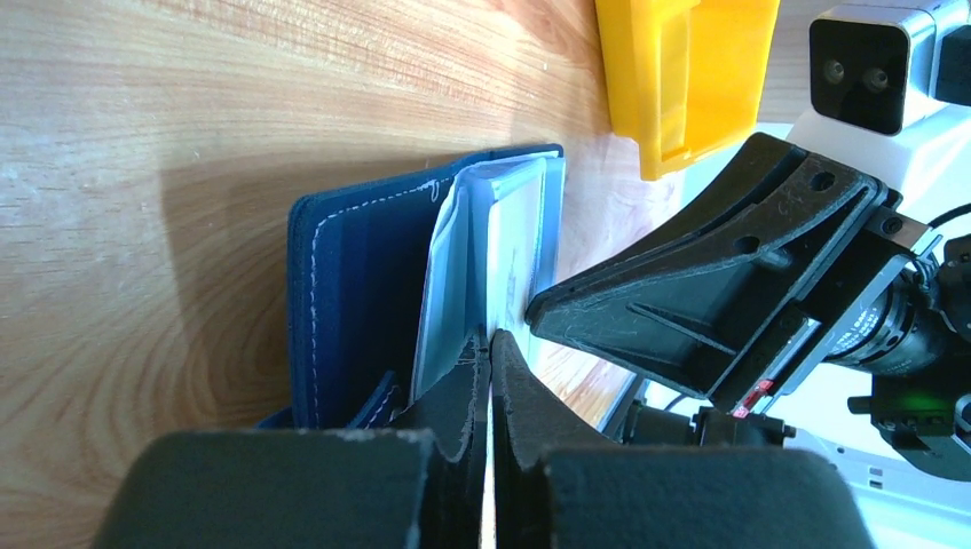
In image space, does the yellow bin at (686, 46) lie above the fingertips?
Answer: Yes.
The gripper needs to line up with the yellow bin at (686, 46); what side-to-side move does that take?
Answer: It comes to 89 millimeters right.
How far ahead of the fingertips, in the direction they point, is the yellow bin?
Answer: I'd say 145 millimeters.
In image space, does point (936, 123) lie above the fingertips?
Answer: Yes.
